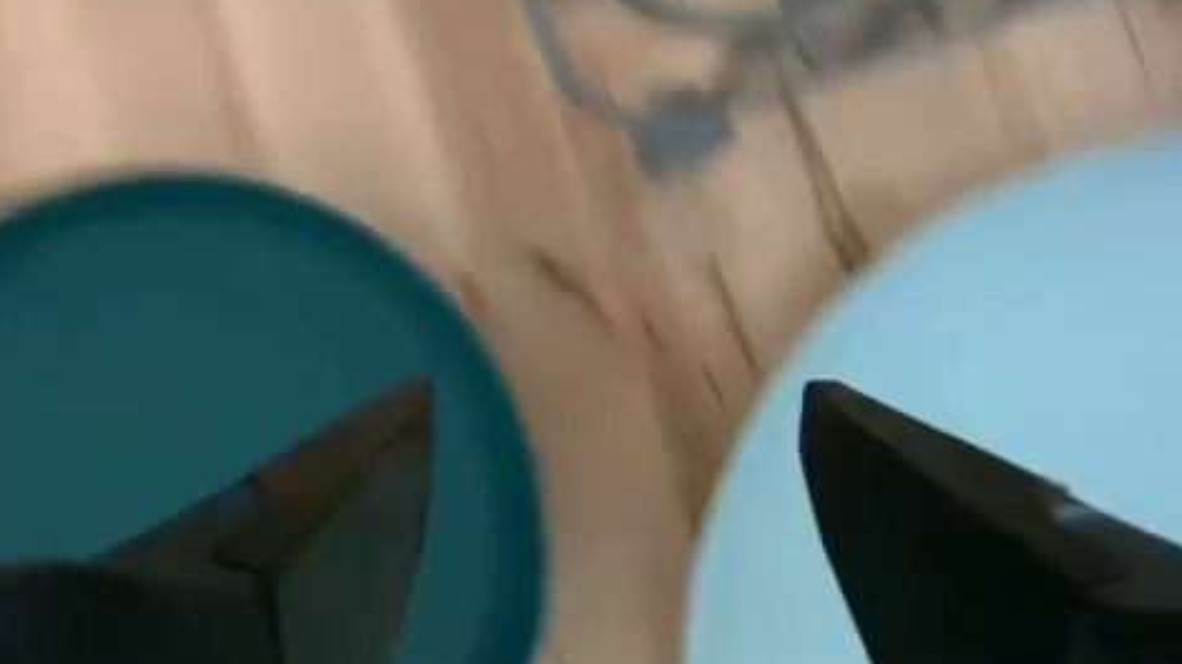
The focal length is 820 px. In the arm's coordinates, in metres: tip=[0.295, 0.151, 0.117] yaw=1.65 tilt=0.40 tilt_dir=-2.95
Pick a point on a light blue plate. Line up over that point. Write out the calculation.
Light blue plate: pixel (1044, 335)
Spot straight below the gripper: (602, 343)
Gap right in the picture ≈ 0.131 m
Gap up in the picture ≈ 0.003 m
Picture right, in the arm's axes = (cos(yaw), sin(yaw)) = (cos(1.65), sin(1.65)) = (-0.079, 0.997)
Picture up, in the arm's axes = (-sin(yaw), cos(yaw)) = (-0.997, -0.079)
Move = gap right × picture right + gap up × picture up = 0.131 × (-0.079, 0.997) + 0.003 × (-0.997, -0.079) = (-0.013, 0.130) m
Target = tip + move = (0.295, 0.151) + (-0.013, 0.130) = (0.282, 0.281) m
Distance to move = √((-0.013)² + 0.130²) = 0.131 m
Lined up to begin with (within 0.02 m)? 0.131 ≥ 0.02, so no
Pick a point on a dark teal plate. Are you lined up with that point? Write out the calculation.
Dark teal plate: pixel (114, 363)
Spot straight below the gripper: (602, 343)
Gap right in the picture ≈ -0.142 m
Gap up in the picture ≈ -0.006 m
Picture right, in the arm's axes = (cos(yaw), sin(yaw)) = (cos(1.65), sin(1.65)) = (-0.079, 0.997)
Picture up, in the arm's axes = (-sin(yaw), cos(yaw)) = (-0.997, -0.079)
Move = gap right × picture right + gap up × picture up = -0.142 × (-0.079, 0.997) + (-0.006) × (-0.997, -0.079) = (0.017, -0.141) m
Target = tip + move = (0.295, 0.151) + (0.017, -0.141) = (0.312, 0.010) m
Distance to move = √(0.017² + (-0.141)²) = 0.142 m
Lined up (within 0.02 m)? 0.142 ≥ 0.02, so no
